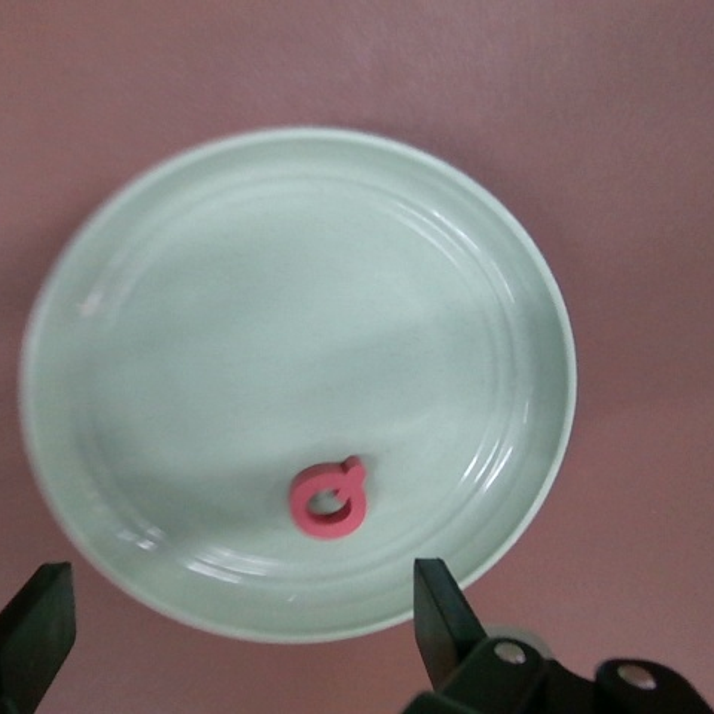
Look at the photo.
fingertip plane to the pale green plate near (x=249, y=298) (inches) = 2
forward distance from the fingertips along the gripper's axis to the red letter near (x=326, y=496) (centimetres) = 7
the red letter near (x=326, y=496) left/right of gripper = right
